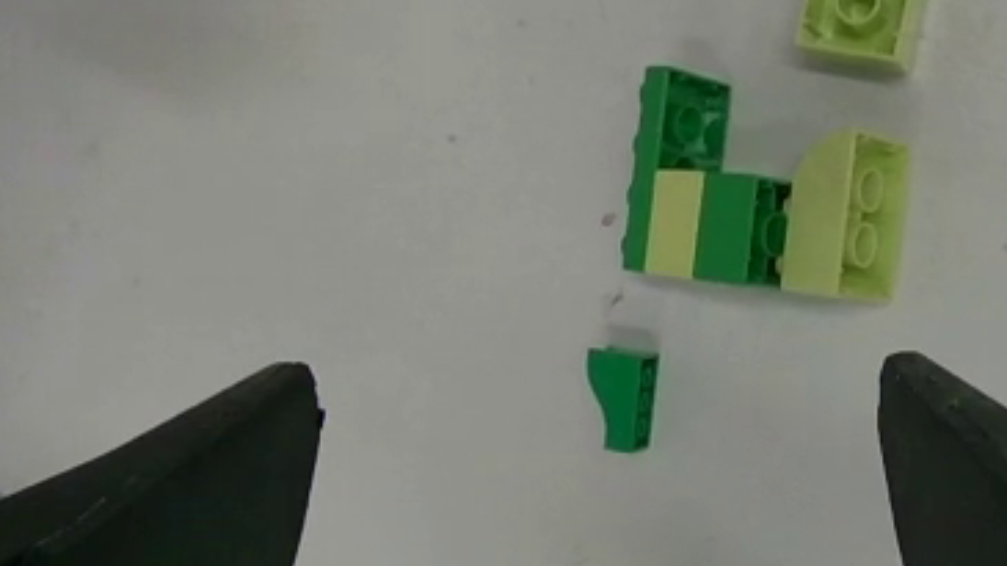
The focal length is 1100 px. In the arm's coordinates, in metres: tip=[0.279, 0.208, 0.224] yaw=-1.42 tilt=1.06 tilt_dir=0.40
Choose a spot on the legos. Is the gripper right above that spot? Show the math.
Legos: at (862, 6)
Where the gripper would land: (885, 380)
Gap right in the picture ~ 0.000 m
Gap up in the picture ~ 0.112 m
Picture right, in the arm's axes = (cos(yaw), sin(yaw)) = (cos(-1.42), sin(-1.42)) = (0.150, -0.989)
Picture up, in the arm's axes = (-sin(yaw), cos(yaw)) = (0.989, 0.150)
Move = gap right * picture right + gap up * picture up = 0.000 * (0.150, -0.989) + 0.112 * (0.989, 0.150) = (0.111, 0.017) m
Target = tip + move = (0.279, 0.208) + (0.111, 0.017) = (0.390, 0.225) m
Length of the move = sqrt(0.111**2 + 0.017**2) = 0.112 m
Lined up (within 0.02 m)? 0.112 >= 0.02, so no
